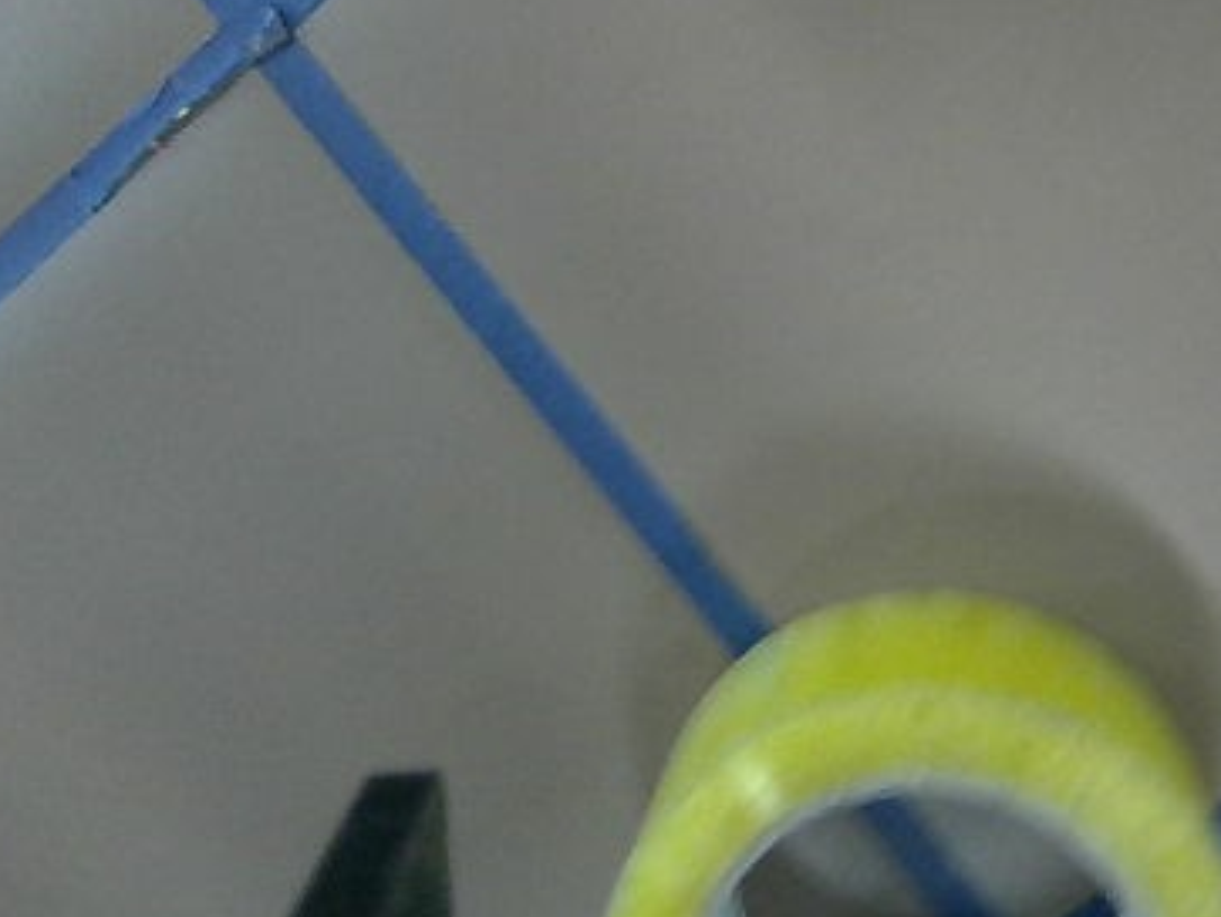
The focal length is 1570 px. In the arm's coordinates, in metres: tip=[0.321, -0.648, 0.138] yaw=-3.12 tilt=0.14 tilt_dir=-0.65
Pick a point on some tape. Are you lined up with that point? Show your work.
Tape: at (949, 696)
Spot straight below the gripper: (925, 523)
Offset right in the picture ~ 0.005 m
Offset up in the picture ~ -0.018 m
Picture right, in the arm's axes = (cos(yaw), sin(yaw)) = (cos(-3.12), sin(-3.12)) = (-1.000, -0.022)
Picture up, in the arm's axes = (-sin(yaw), cos(yaw)) = (0.022, -1.000)
Move = offset right * picture right + offset up * picture up = 0.005 * (-1.000, -0.022) + (-0.018) * (0.022, -1.000) = (-0.005, 0.018) m
Goal = tip + move = (0.321, -0.648) + (-0.005, 0.018) = (0.316, -0.630) m
Distance to move = sqrt((-0.005)**2 + 0.018**2) = 0.019 m
Lined up (within 0.02 m)? 0.019 < 0.02, so yes
